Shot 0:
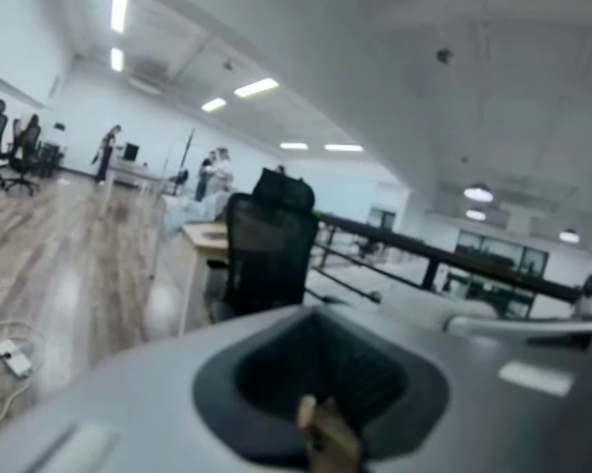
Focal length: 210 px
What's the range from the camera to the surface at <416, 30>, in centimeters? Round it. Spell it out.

one hundred sixty centimetres

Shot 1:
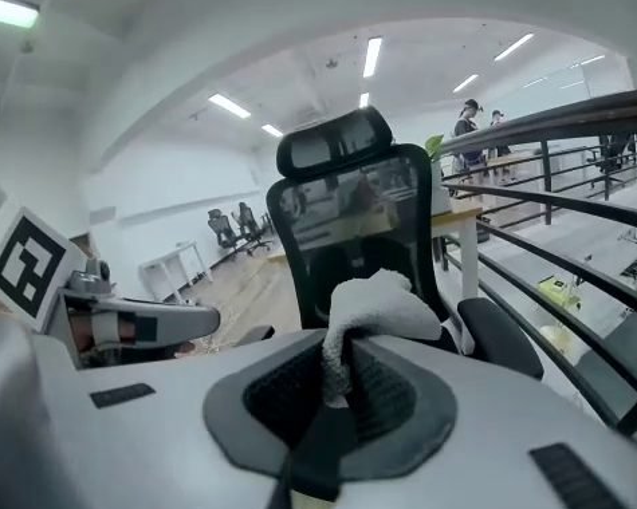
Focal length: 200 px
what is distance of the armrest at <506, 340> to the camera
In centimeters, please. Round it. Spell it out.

twenty-six centimetres

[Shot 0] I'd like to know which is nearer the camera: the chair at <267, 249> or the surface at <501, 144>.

the chair at <267, 249>

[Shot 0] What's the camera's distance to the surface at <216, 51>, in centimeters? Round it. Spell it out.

two hundred eighty-nine centimetres

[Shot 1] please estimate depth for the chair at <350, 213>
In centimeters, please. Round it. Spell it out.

fifty-seven centimetres

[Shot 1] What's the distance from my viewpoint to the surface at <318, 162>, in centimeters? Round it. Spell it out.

fifty-eight centimetres

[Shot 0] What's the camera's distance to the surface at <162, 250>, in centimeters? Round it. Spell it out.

two hundred thirty-four centimetres

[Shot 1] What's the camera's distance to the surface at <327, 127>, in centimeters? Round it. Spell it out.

fifty-six centimetres

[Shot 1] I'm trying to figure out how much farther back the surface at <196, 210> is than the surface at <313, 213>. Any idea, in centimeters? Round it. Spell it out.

three hundred four centimetres

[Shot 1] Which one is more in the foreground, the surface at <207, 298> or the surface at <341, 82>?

the surface at <207, 298>

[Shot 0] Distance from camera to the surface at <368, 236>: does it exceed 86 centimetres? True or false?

true

